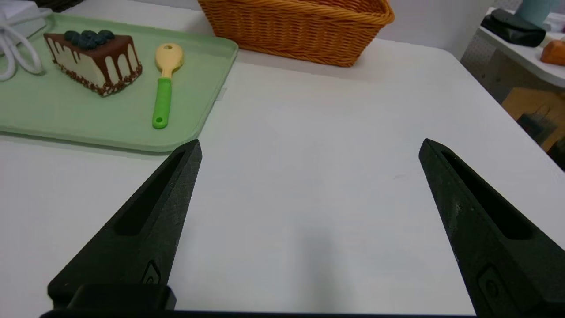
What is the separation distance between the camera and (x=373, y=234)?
0.220 metres

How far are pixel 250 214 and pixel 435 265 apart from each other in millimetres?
140

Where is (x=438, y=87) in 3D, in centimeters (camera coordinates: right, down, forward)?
(23.2, -11.1, 43.1)

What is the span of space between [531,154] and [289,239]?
0.312 meters

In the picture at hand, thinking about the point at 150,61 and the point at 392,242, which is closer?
the point at 392,242

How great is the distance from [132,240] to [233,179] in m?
0.173

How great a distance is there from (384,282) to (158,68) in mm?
344

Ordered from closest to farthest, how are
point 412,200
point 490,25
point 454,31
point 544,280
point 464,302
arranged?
point 544,280 < point 464,302 < point 412,200 < point 454,31 < point 490,25

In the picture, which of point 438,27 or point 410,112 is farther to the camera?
point 438,27

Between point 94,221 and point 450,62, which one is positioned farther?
point 450,62

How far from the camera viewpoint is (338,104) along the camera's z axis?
1.169 ft

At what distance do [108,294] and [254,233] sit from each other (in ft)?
0.508

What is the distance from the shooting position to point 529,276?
0.062 m

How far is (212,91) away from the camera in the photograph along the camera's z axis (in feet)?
1.112

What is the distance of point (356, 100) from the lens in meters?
0.367

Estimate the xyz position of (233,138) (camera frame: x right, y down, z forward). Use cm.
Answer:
(-5.0, -2.2, 28.3)

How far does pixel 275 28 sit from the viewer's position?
1.320ft

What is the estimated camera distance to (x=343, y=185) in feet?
0.833

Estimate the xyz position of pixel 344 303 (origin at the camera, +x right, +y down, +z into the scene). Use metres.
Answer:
(0.038, 0.090, 0.180)

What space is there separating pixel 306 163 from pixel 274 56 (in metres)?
0.235

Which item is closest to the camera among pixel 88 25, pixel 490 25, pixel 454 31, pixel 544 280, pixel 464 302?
pixel 544 280

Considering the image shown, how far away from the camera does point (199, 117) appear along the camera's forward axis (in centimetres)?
29.9

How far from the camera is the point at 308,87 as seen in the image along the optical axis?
378 millimetres
